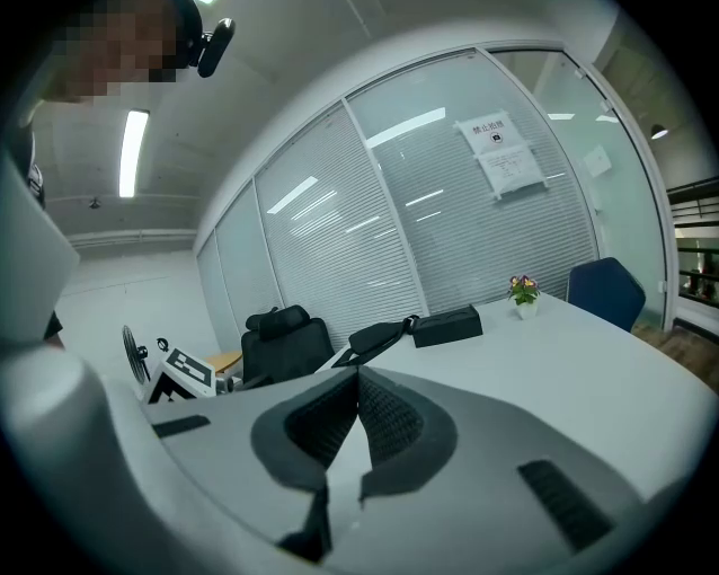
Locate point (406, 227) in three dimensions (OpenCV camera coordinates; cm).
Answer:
(24.7, -31.8, 84.9)

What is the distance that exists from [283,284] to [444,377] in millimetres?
1262

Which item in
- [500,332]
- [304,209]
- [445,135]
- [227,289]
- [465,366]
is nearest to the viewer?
[465,366]

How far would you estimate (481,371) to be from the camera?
0.333 m

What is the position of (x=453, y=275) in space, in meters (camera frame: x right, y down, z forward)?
(0.472, -0.058, 0.788)

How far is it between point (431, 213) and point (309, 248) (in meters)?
0.796

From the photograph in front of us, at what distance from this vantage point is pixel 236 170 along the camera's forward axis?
142.8 centimetres

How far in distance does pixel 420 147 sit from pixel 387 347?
1.030 m

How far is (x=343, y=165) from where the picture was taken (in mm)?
929

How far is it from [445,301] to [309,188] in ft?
3.694

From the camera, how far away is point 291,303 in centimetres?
128.8

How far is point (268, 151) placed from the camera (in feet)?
3.860

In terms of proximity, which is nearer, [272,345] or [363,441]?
[363,441]

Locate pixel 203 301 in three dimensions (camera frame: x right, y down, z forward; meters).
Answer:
(-2.625, 0.247, 2.263)

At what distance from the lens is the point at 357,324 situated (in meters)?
1.057

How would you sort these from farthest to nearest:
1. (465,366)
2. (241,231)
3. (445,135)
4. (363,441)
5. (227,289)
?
(227,289)
(241,231)
(445,135)
(465,366)
(363,441)

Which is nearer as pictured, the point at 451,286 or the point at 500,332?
the point at 500,332

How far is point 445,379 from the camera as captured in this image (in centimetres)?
36.6

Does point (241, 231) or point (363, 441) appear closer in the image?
point (363, 441)

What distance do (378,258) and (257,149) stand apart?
1664mm

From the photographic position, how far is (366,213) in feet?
3.017

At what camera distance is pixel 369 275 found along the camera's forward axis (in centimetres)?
97.4

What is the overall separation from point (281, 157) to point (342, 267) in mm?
1114
